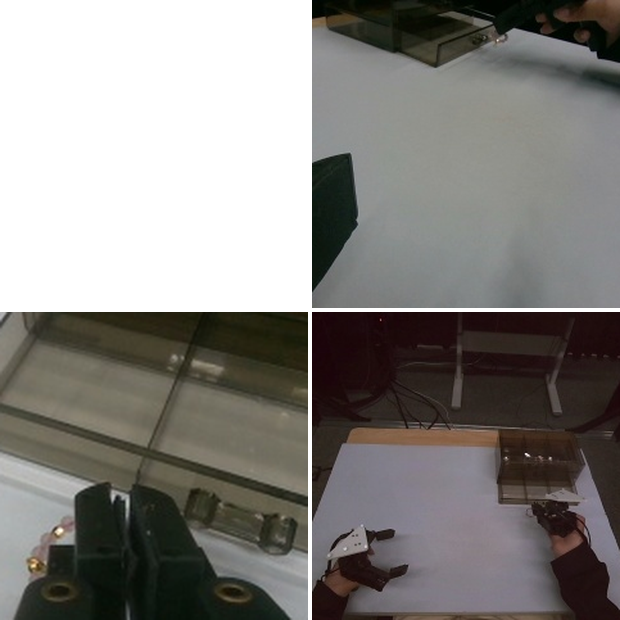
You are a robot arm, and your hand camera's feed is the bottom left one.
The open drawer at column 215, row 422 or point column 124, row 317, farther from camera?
point column 124, row 317
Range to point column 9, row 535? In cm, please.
15 centimeters.
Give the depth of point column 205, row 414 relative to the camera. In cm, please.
Its depth is about 20 centimeters.
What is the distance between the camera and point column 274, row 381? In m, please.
The camera is 0.21 meters from point column 274, row 381.
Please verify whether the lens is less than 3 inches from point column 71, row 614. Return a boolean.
true
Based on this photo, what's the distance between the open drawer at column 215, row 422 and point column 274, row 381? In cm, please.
It's about 3 centimeters.
